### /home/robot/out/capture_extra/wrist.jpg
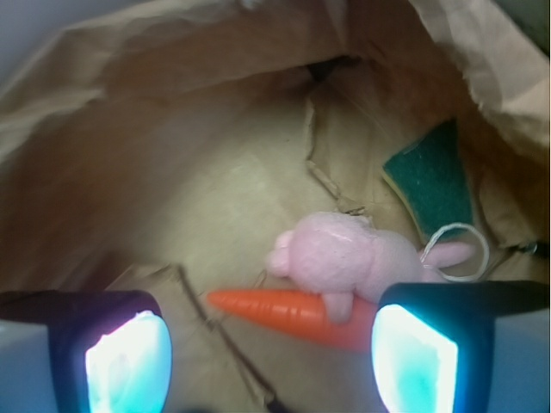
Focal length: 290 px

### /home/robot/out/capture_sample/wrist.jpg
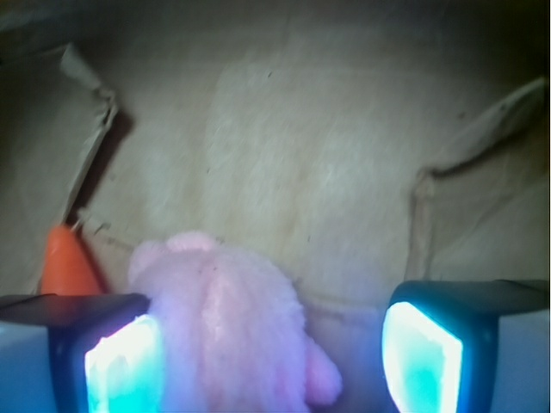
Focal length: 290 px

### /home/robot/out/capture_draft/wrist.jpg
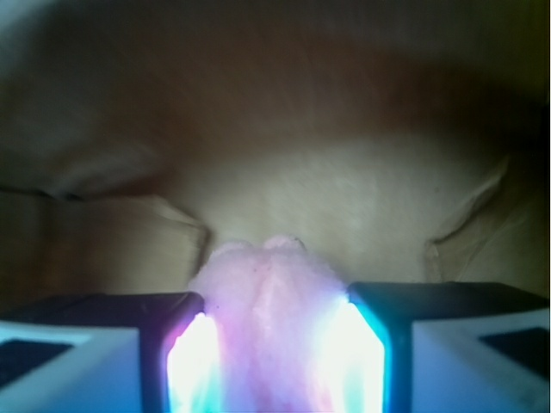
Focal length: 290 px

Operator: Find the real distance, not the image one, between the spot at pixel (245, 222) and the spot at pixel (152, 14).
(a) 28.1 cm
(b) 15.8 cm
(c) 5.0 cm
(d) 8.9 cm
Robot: d
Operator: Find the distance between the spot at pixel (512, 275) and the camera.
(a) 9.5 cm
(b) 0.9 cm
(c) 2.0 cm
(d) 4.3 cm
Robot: a
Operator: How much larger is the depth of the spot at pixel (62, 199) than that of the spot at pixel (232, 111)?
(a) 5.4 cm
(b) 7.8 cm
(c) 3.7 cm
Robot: c
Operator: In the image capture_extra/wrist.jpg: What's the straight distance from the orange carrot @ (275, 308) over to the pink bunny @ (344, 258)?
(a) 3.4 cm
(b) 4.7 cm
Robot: b
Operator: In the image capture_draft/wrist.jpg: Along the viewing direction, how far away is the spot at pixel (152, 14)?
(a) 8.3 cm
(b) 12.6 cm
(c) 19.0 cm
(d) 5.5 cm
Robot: a
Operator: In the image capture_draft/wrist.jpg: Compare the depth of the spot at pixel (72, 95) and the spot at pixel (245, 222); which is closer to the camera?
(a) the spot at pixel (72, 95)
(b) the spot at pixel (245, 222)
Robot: a
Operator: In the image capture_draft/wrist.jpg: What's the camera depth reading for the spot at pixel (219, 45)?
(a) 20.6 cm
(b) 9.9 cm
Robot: b
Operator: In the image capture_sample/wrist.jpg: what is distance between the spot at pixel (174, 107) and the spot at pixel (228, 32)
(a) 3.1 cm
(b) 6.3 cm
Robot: a
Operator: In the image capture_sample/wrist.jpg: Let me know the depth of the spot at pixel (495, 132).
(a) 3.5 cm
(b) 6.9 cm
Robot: b
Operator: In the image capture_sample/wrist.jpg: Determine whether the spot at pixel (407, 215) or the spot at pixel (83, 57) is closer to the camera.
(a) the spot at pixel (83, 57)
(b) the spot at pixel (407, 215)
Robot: b
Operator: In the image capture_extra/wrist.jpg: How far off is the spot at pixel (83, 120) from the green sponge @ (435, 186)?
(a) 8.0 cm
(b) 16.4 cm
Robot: b
